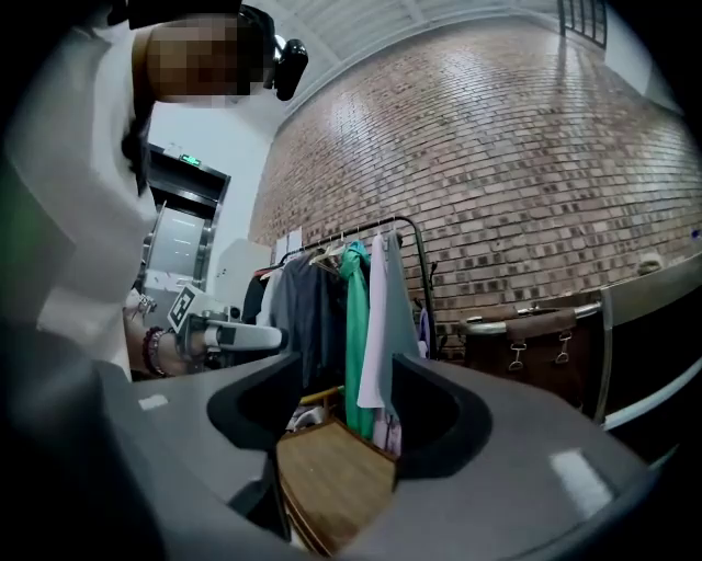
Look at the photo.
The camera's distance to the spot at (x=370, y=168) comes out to 1122 millimetres.
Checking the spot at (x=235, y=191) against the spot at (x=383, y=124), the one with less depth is the spot at (x=383, y=124).
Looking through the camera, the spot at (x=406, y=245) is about 887 millimetres away.
